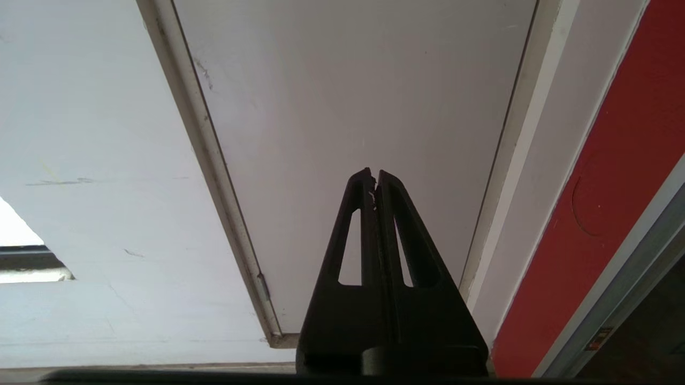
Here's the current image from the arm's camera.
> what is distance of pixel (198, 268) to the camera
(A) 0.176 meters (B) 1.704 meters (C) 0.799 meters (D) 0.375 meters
C
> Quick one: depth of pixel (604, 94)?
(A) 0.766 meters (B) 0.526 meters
B
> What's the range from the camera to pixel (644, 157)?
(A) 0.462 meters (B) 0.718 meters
A
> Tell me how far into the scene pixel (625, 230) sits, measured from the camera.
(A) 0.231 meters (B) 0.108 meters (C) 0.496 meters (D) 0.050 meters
C
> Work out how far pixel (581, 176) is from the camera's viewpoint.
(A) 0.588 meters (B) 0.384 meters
A
